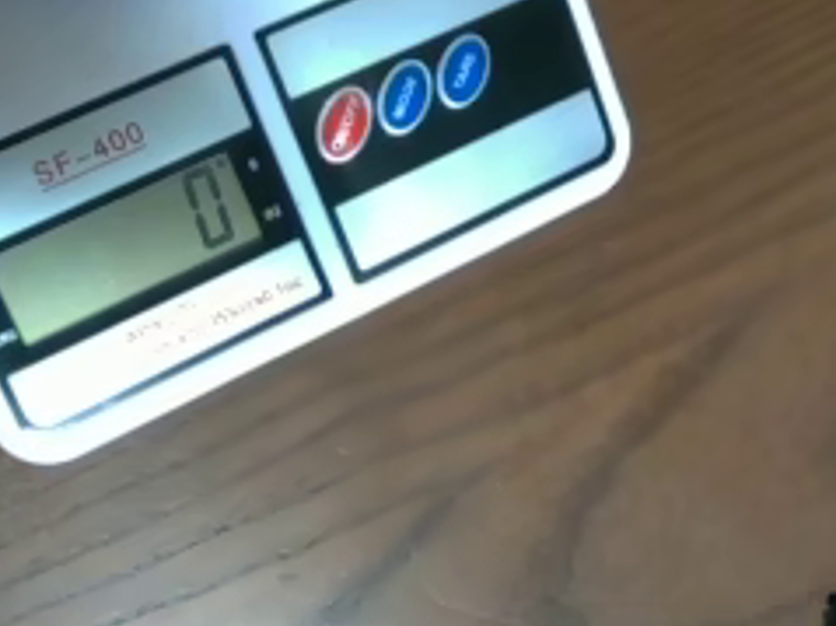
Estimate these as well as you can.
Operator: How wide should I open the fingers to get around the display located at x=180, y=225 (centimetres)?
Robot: 1.8 centimetres
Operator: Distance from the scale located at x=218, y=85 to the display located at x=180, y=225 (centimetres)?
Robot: Close to 2.8 centimetres.
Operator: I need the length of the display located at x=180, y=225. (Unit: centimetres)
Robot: Maybe 5.0 centimetres.
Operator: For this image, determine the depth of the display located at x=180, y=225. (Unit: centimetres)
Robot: Roughly 22.4 centimetres.
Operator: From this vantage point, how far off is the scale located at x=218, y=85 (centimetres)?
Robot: It's about 22.4 centimetres away.
